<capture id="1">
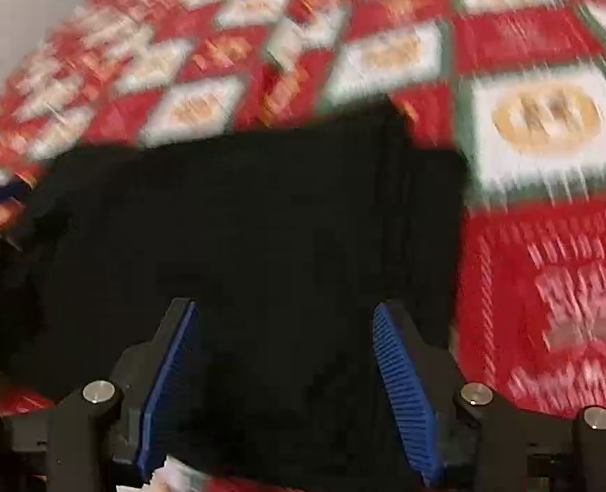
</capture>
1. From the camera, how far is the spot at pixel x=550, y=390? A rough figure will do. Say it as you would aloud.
one hundred twelve millimetres
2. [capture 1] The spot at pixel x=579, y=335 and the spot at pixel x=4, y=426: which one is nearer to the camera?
the spot at pixel x=4, y=426
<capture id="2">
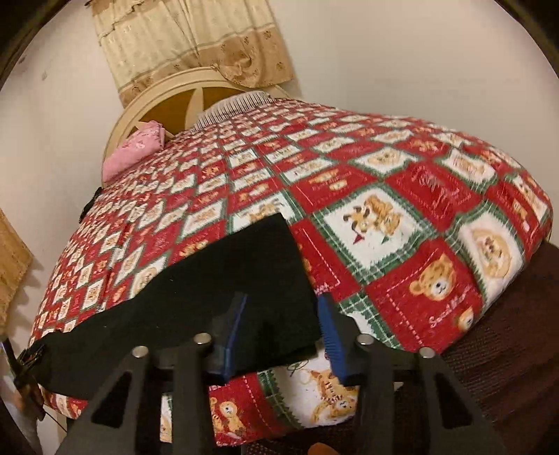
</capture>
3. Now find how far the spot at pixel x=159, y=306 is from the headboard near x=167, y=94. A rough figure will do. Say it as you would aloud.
one thousand eight hundred fifty-six millimetres
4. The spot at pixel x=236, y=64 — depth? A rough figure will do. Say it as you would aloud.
one thousand two hundred eighty-six millimetres
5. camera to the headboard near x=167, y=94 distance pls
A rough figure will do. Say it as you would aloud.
one thousand two hundred seventy millimetres
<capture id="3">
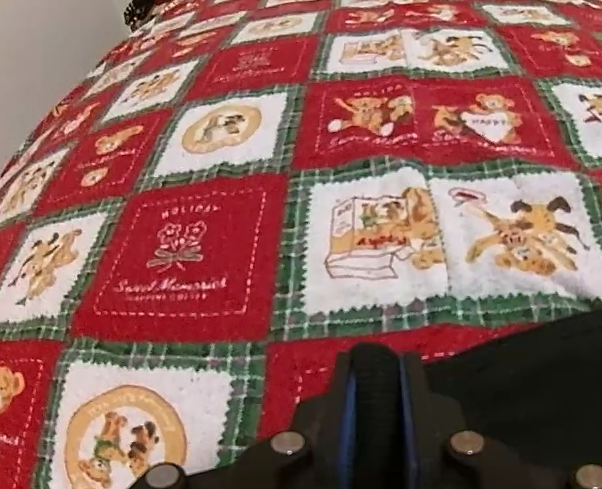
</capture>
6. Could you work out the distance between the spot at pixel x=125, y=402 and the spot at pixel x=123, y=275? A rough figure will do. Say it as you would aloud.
sixty-five millimetres
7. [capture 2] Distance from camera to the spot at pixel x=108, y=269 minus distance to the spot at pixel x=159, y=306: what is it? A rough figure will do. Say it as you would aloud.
two hundred two millimetres
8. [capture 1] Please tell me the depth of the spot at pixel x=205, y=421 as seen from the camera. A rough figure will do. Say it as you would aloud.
one hundred forty-three millimetres
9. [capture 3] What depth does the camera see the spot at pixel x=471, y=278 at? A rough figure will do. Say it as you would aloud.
one hundred forty-one millimetres
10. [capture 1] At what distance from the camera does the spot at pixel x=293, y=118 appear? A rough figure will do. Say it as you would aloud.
two hundred sixty-six millimetres
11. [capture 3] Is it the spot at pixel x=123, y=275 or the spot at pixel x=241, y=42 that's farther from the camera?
the spot at pixel x=241, y=42
